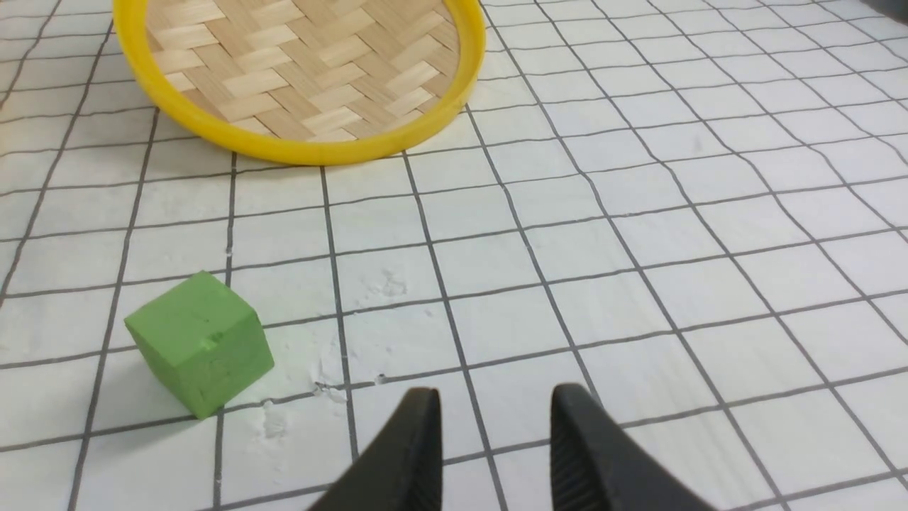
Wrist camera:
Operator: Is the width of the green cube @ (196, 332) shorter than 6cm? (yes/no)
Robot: Yes.
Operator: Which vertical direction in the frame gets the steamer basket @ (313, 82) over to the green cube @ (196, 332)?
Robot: down
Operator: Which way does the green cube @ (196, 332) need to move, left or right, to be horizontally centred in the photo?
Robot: right
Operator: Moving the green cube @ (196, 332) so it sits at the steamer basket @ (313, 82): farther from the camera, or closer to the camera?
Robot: farther
